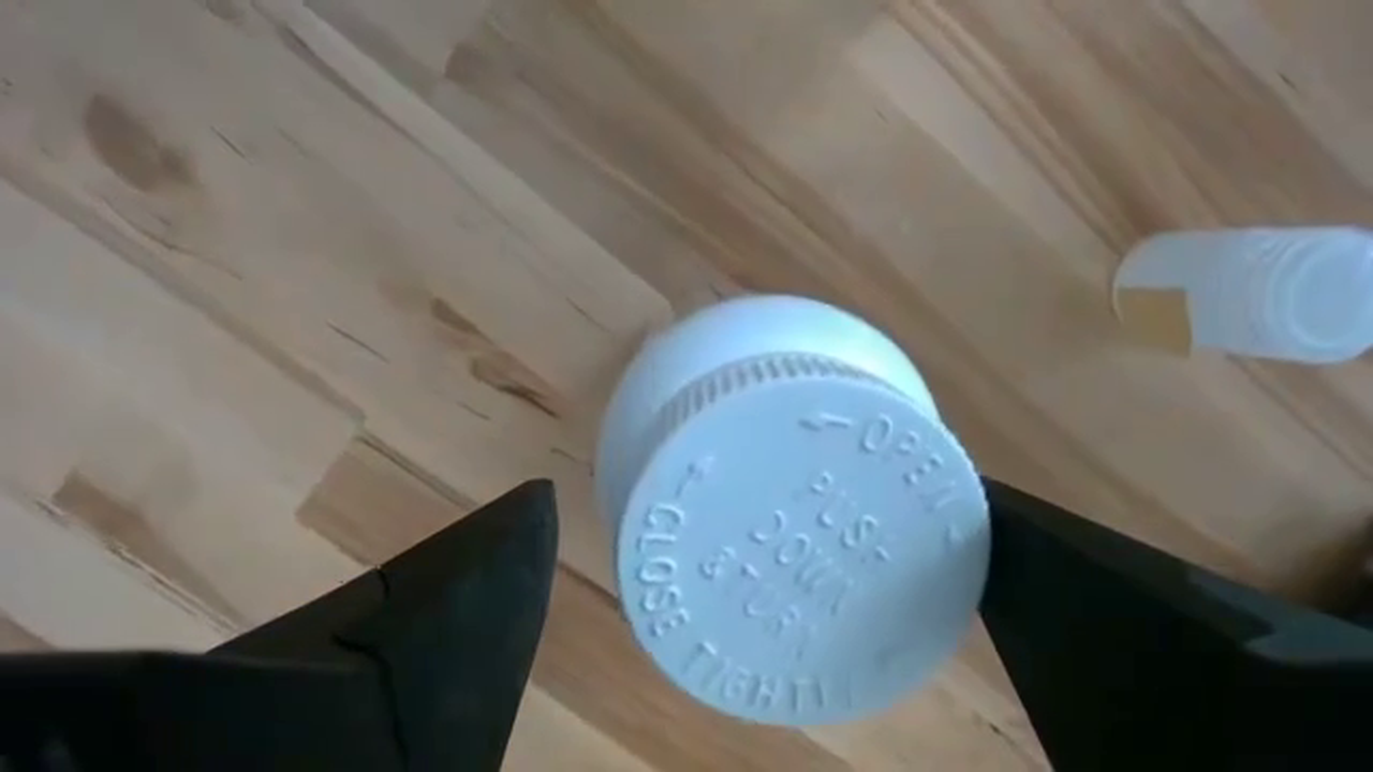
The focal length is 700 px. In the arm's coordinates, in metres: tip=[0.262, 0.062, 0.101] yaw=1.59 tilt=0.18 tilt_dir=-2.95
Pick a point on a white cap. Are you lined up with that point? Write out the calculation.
White cap: pixel (788, 485)
Going straight down, the gripper lands at: (766, 505)
Gap right in the image ≈ 0.001 m
Gap up in the image ≈ 0.010 m
Image right, in the arm's axes = (cos(yaw), sin(yaw)) = (cos(1.59), sin(1.59)) = (-0.019, 1.000)
Image up, in the arm's axes = (-sin(yaw), cos(yaw)) = (-1.000, -0.019)
Move = gap right × image right + gap up × image up = 0.001 × (-0.019, 1.000) + 0.010 × (-1.000, -0.019) = (-0.010, 0.001) m
New position = tip + move = (0.262, 0.062) + (-0.010, 0.001) = (0.252, 0.063) m
Length of the move = √((-0.010)² + 0.001²) = 0.010 m
Lined up (within 0.02 m)? 0.010 < 0.02, so yes
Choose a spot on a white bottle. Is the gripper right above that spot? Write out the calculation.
White bottle: pixel (1247, 290)
Going straight down, the gripper lands at: (766, 505)
Gap right in the image ≈ 0.119 m
Gap up in the image ≈ 0.031 m
Image right, in the arm's axes = (cos(yaw), sin(yaw)) = (cos(1.59), sin(1.59)) = (-0.019, 1.000)
Image up, in the arm's axes = (-sin(yaw), cos(yaw)) = (-1.000, -0.019)
Move = gap right × image right + gap up × image up = 0.119 × (-0.019, 1.000) + 0.031 × (-1.000, -0.019) = (-0.033, 0.118) m
New position = tip + move = (0.262, 0.062) + (-0.033, 0.118) = (0.229, 0.180) m
Length of the move = √((-0.033)² + 0.118²) = 0.123 m
Lined up (within 0.02 m)? 0.123 ≥ 0.02, so no
